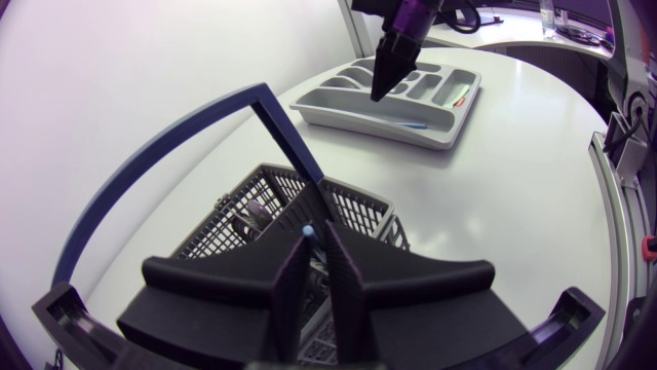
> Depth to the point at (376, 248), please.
Around 65 mm.
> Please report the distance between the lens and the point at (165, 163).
Around 541 mm.
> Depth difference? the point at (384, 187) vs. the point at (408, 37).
Around 85 mm.
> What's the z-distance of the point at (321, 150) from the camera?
Around 431 mm.
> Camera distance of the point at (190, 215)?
Around 426 mm.
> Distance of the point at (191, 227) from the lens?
Around 393 mm.
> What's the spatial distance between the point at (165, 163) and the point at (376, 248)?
Around 647 mm.
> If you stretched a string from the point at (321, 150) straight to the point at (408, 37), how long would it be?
Around 257 mm.
